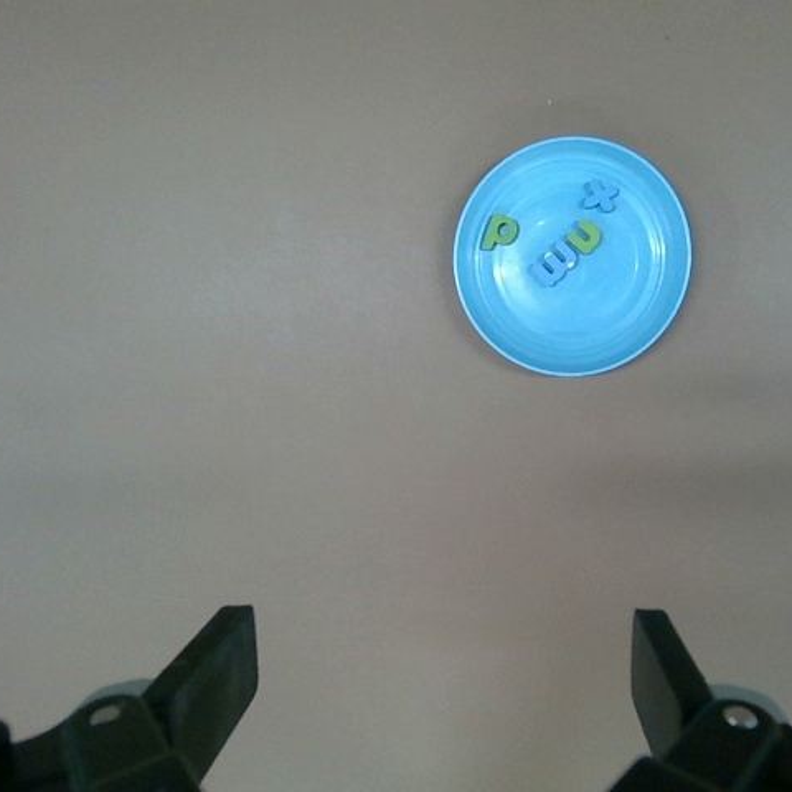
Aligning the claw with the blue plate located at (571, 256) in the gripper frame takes 8.7 centimetres to the right and 15.5 centimetres up.
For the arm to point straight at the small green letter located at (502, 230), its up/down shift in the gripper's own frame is 17.8 centimetres up.
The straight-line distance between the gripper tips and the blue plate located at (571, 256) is 44.8 centimetres.
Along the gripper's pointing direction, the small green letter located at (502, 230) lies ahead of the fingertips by 41.2 centimetres.
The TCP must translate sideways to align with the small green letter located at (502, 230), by 2.6 centimetres to the right.
